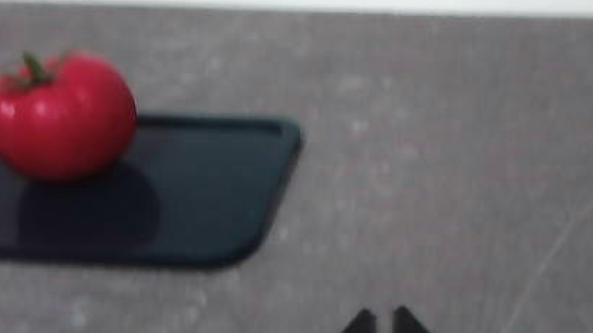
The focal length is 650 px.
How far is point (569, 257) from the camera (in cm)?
33.9
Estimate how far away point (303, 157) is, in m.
0.427
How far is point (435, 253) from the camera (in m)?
0.340
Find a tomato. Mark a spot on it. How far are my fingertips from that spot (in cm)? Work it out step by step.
Where the fingertips would meet: at (385, 330), depth ≈ 12.3 cm
Tomato: at (58, 119), depth ≈ 35.6 cm
Forward = object depth − fingertip depth = 35.6 − 12.3 = 23.3 cm
Right of the fingertips ≈ -17.7 cm
Down from the fingertips ≈ -6.0 cm
Straight-line distance = √(forward² + right² + down²) = √(23.3² + (-17.7)² + (-6.0)²) = 29.9 cm
